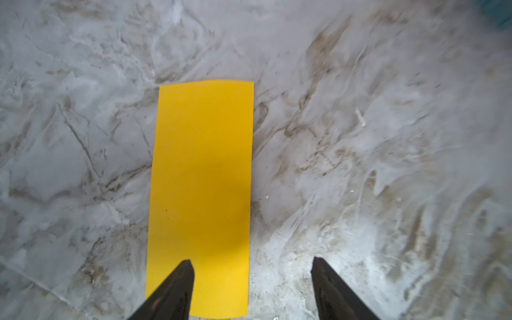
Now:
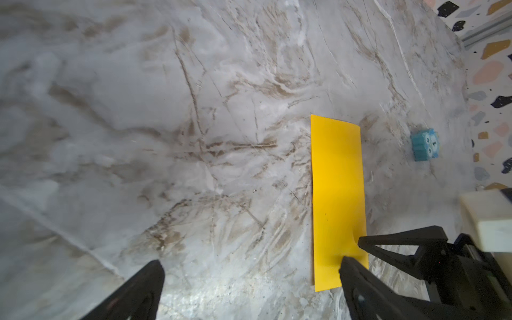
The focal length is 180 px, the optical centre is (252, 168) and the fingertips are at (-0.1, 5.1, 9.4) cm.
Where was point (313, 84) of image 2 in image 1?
[207, 54]
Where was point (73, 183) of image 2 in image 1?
[32, 247]
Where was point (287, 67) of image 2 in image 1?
[167, 59]
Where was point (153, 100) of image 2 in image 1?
[59, 168]
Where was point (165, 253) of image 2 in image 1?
[96, 285]
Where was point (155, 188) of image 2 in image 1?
[77, 236]
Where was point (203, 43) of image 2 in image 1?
[81, 99]
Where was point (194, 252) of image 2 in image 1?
[118, 281]
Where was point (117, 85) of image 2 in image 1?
[37, 170]
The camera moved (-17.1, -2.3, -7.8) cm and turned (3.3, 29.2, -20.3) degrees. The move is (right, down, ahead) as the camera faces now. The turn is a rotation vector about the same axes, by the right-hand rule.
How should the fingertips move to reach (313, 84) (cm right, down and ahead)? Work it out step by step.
Same point in image 1: (207, 54)
Lens distortion: small
Corrected for the turn = (207, 54) rotated by (-3.3, -29.2, 20.3) degrees = (148, 16)
Disparity in x = 148 − 313 = -165 px
Pixels from centre = 148 − 252 = -104 px
Depth = (focal length × move right − pixels from centre × move ahead) / disparity = (180 × (-17.1) − (-104) × (-7.8)) / (-165) = (-3078 − 811.2) / (-165) = -3889.2 / (-165) = 23.6 cm
Right of the camera ≈ 8.0 cm
Down from the camera ≈ -10.2 cm
Offset = (right, down, depth) − fingertips = (8.0, -10.2, 23.6) − (-0.1, 5.1, 9.4) = (8.1, -15.3, 14.2) cm
Would the fingertips close on that exact spot? no
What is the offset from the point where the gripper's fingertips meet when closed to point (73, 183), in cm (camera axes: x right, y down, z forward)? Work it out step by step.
Same point in image 1: (32, 247)
Lens distortion: small
Corrected for the turn = (32, 247) rotated by (-3.3, -29.2, 20.3) degrees = (-967, 134)
Disparity in x = -967 − 73 = -1040 px
Pixels from centre = -967 − 252 = -1219 px
Depth = (focal length × move right − pixels from centre × move ahead) / disparity = (180 × (-17.1) − (-1219) × (-7.8)) / (-1040) = (-3078 − 9508.2) / (-1040) = -12586.2 / (-1040) = 12.1 cm
Right of the camera = (x − centre x) × depth / focal length = (73 − 252) × 12.1 / 180 = -12.0 cm
Down from the camera = (y − centre y) × depth / focal length = (183 − 168) × 12.1 / 180 = 1.0 cm
Offset = (right, down, depth) − fingertips = (-12.0, 1.0, 12.1) − (-0.1, 5.1, 9.4) = (-11.9, -4.1, 2.7) cm
Would the fingertips close on that exact spot? no
